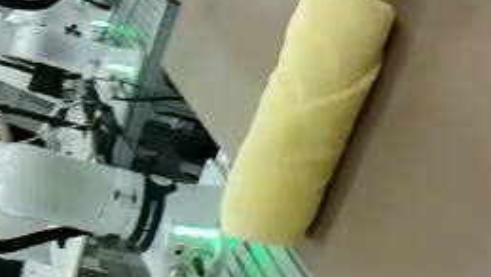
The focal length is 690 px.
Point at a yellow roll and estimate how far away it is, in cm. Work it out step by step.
Pixel: (309, 105)
Endpoints: (263, 97), (351, 132)
Span in pixels = sqrt((351 - 263)^2 + (132 - 97)^2) = 95 px
Real span: about 7.6 cm
Depth = focal length * real span / span in pixels = 690 * 7.6 / 95 = 55.2 cm
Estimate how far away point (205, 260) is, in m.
1.10
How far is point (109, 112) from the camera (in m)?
2.30
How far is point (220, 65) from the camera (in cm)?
91.6
